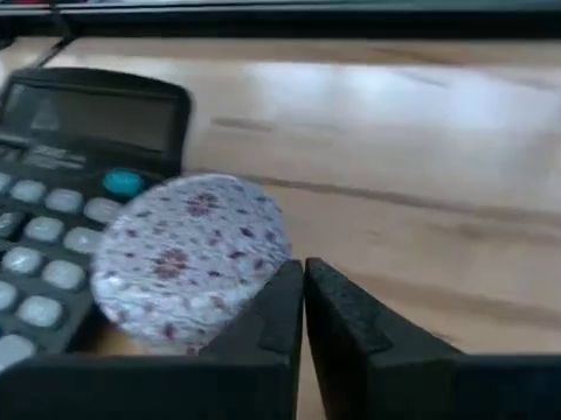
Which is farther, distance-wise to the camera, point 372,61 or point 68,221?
point 372,61

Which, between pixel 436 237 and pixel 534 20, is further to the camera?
pixel 534 20

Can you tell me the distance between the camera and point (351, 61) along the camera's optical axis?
10.05 inches

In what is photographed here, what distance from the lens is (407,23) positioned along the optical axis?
0.886 ft

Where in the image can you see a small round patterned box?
(191, 263)

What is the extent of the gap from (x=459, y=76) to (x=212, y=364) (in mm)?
241

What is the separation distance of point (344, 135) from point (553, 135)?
101 millimetres

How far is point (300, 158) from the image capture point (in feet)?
0.650

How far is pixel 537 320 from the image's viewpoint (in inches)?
5.21

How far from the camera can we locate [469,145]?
19.0 centimetres

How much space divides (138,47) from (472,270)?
301 millimetres

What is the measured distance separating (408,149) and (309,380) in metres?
0.122

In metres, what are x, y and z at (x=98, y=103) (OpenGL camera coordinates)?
(-0.091, 0.054, -0.188)

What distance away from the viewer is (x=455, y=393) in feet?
0.119

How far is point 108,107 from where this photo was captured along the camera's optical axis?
0.186 m

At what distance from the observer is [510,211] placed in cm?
16.2

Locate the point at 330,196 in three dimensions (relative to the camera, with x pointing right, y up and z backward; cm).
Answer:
(2.3, 0.6, -17.9)

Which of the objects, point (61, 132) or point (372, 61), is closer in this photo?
point (61, 132)
